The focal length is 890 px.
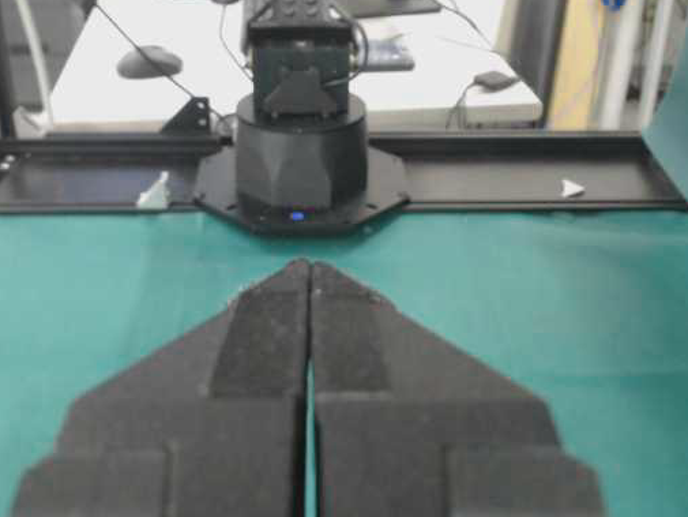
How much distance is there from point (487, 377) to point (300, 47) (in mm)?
646

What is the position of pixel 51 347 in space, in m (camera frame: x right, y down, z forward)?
(-0.210, 0.064, 0.628)

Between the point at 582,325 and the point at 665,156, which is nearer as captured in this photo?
the point at 582,325

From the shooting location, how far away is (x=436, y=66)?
1217mm

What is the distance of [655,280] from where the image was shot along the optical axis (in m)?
0.739

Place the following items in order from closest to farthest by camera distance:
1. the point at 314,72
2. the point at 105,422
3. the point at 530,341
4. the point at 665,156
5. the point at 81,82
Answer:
the point at 105,422
the point at 530,341
the point at 314,72
the point at 665,156
the point at 81,82

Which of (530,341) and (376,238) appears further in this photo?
(376,238)

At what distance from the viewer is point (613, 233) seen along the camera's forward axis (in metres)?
0.807

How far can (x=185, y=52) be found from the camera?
1247 mm

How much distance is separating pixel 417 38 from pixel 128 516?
1309 millimetres

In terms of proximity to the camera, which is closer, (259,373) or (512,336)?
(259,373)

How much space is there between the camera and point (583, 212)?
2.764ft

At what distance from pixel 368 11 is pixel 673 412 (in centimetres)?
99.4

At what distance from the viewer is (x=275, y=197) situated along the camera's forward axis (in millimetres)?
779

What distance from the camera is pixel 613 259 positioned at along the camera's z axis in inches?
30.20

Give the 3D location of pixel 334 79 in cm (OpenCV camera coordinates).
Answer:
(-0.8, -14.9, 74.0)

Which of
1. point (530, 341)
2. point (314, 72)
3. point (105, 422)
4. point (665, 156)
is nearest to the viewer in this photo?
point (105, 422)

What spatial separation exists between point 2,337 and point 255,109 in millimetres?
283

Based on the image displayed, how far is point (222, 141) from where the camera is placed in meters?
0.942

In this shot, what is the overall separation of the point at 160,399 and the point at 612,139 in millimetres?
933

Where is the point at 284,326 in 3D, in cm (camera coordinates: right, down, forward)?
(-0.8, 0.9, 11.9)

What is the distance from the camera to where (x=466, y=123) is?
3.618 feet

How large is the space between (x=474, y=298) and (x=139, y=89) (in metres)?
0.601
